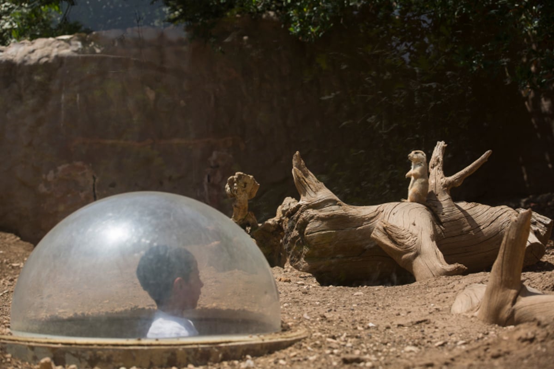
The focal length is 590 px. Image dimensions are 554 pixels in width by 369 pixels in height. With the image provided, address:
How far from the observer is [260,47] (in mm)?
9164

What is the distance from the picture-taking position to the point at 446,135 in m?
9.40

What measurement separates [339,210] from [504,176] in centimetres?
475

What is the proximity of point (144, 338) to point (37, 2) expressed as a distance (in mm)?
8178

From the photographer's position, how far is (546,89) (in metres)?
8.89

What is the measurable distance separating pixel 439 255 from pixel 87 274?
3334 millimetres

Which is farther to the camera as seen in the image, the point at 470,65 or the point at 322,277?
the point at 470,65

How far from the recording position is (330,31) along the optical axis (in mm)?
9281

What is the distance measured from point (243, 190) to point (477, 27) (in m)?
4.84

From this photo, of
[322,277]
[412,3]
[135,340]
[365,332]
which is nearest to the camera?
[135,340]

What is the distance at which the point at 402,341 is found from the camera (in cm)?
328

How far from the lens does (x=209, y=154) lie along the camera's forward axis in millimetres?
9023

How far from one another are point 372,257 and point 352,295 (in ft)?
3.14

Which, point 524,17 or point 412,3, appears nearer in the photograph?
point 524,17

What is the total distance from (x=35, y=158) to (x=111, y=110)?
134 centimetres

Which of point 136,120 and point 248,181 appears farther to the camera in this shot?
point 136,120

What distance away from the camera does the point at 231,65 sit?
29.9ft

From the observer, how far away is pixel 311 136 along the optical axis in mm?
9281

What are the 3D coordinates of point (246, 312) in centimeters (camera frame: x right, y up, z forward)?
(-17, -71, 321)

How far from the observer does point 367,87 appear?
928cm

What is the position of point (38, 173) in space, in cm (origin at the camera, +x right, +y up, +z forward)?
(-357, 16, 875)

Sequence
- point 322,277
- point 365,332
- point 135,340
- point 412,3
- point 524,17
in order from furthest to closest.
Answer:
point 412,3 → point 524,17 → point 322,277 → point 365,332 → point 135,340

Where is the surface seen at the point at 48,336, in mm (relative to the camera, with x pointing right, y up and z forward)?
(-1208, -803, 3098)
